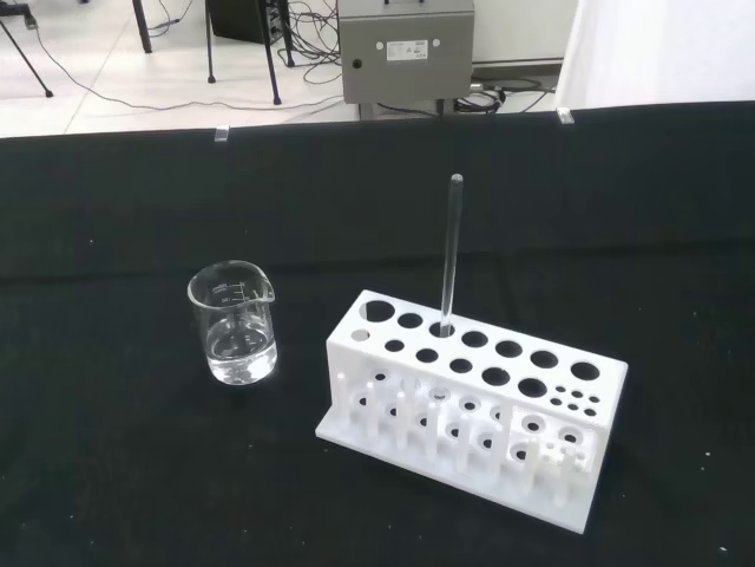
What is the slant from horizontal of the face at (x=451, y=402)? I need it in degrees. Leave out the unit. 75
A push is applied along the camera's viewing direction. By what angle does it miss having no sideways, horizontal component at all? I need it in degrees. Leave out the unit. 50
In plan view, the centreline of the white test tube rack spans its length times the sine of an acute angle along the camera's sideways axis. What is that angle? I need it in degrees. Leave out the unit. 63
